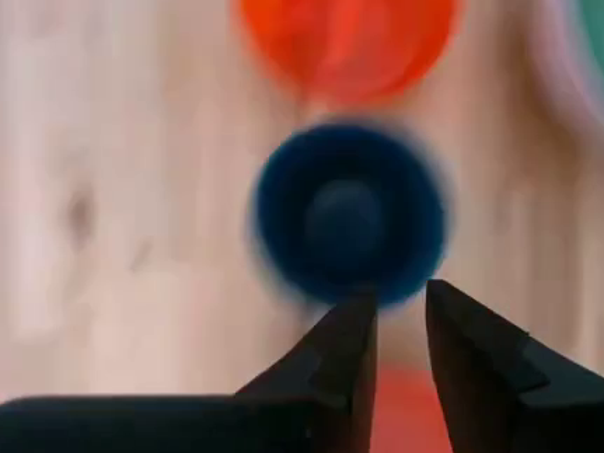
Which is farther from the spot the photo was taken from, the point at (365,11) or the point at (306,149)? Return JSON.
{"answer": "point at (365,11)"}
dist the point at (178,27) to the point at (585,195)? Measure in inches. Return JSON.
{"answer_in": 10.7}
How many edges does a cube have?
A cube has twelve edges.
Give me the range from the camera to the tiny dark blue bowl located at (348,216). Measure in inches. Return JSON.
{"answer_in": 10.8}
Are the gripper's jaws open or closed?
The gripper's jaws are open, with a gap between them.
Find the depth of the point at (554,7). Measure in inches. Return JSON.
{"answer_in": 7.5}
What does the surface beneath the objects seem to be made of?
Light-coloured wood
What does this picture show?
A blurry view from above shows a dark blue round container between two reddish objects on a pale wooden surface, with a black gripper at the bottom and part of a pale-rimmed green object at the upper right.
